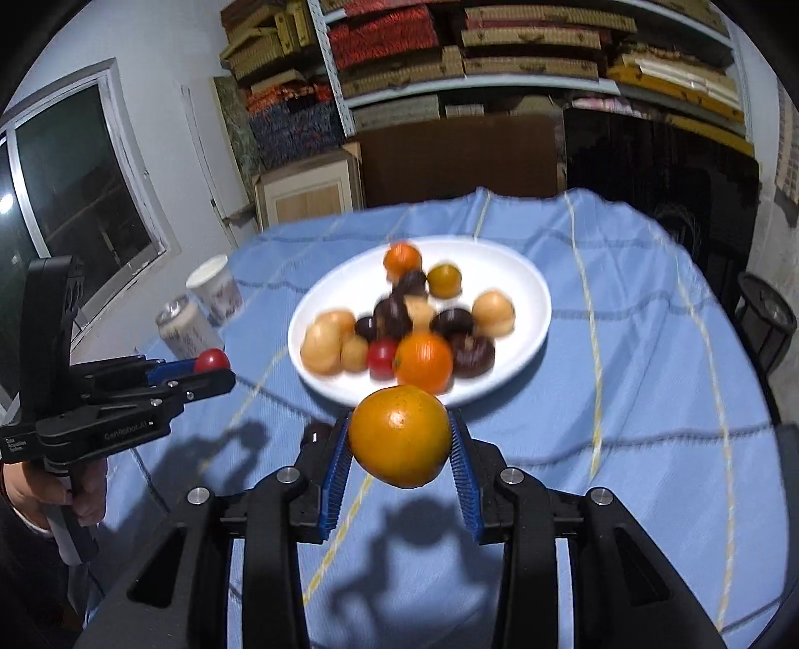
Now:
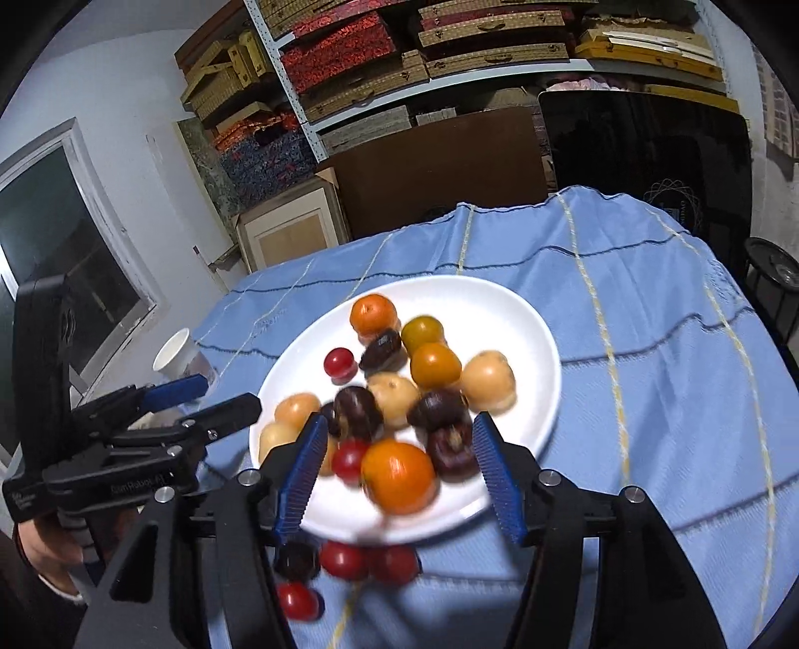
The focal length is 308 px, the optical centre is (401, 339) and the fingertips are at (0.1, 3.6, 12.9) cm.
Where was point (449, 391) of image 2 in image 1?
[464, 310]
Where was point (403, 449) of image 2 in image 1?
[430, 340]
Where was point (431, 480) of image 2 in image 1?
[450, 369]
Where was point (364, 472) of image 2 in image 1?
[396, 356]
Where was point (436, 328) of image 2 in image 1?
[456, 274]
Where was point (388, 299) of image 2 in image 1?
[416, 250]
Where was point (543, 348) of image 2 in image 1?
[540, 296]
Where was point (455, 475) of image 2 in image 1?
[466, 372]
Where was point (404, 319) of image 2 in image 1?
[429, 265]
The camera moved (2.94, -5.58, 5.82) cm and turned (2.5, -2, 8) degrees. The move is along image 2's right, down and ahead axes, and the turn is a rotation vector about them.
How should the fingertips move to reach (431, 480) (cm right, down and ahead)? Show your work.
Match in image 1: (450, 369)
Lens distortion: too large to triangulate
Depth ≈ 15.8 cm
Right of the camera ≈ 1.7 cm
Down from the camera ≈ 7.8 cm
Offset = (right, down, depth) - fingertips = (1.7, 7.8, 15.8) - (0.1, 3.6, 12.9) = (1.6, 4.2, 2.9) cm
Between the fingers? no
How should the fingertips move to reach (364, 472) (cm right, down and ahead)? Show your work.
Match in image 1: (396, 356)
Lens distortion: too large to triangulate
Depth ≈ 16.5 cm
Right of the camera ≈ -2.1 cm
Down from the camera ≈ 7.6 cm
Offset = (right, down, depth) - fingertips = (-2.1, 7.6, 16.5) - (0.1, 3.6, 12.9) = (-2.2, 4.0, 3.6) cm
Between the fingers? no
